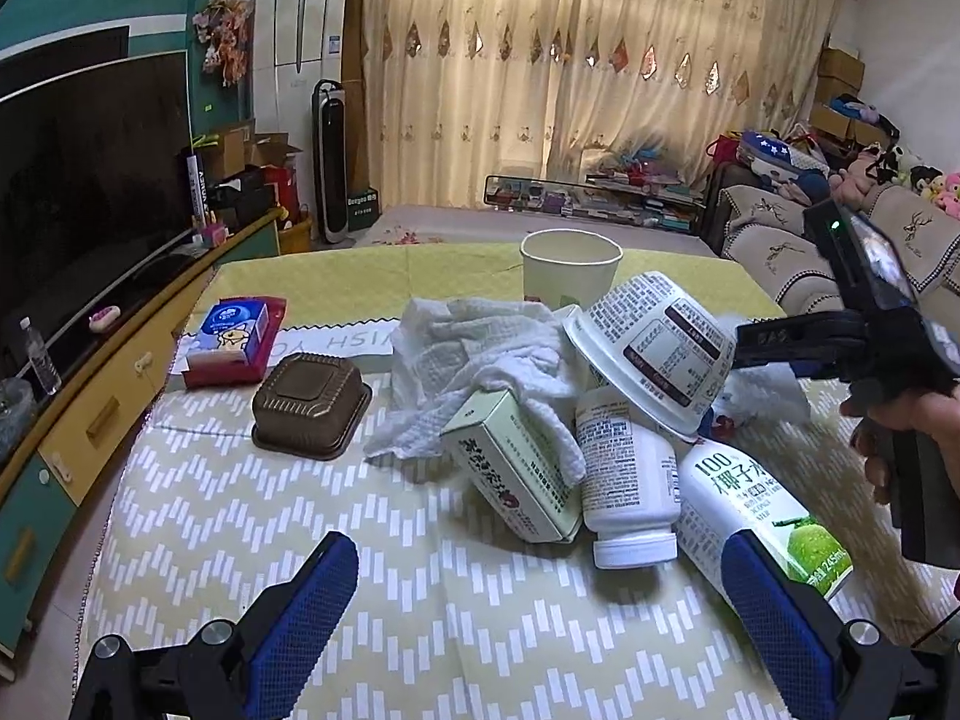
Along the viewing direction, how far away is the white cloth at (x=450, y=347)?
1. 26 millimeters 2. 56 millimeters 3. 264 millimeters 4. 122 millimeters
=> 3.
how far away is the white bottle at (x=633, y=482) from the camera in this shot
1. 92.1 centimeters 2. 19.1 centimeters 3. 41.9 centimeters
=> 2.
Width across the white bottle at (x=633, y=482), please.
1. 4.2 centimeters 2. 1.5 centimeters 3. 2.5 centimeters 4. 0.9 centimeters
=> 1.
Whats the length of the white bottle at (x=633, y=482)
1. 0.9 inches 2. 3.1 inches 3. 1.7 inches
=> 2.
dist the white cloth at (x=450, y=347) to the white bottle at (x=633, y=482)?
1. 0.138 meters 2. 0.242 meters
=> 1.
